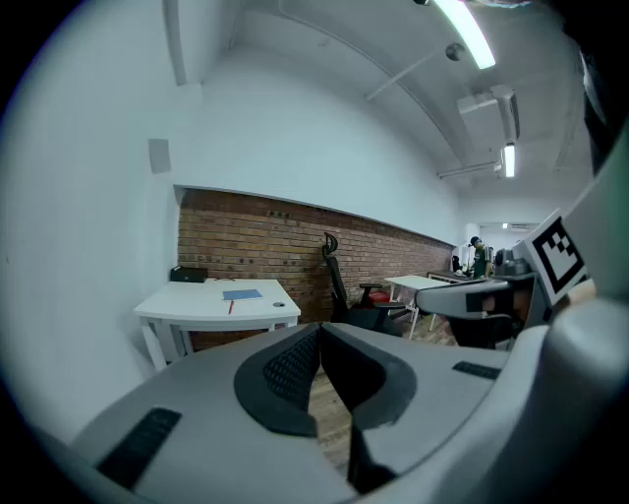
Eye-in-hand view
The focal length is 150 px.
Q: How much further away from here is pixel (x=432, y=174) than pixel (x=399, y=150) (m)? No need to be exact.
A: The gap is 0.5 meters.
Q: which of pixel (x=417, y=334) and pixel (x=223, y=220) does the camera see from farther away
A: Pixel (x=417, y=334) lies farther out.
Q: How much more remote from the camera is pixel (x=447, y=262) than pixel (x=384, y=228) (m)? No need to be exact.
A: My estimate is 1.3 meters.
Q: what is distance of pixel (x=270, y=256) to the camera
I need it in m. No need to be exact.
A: I'd say 1.2 meters.
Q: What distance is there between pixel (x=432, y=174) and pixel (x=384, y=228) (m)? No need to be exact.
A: Estimated: 1.9 meters.
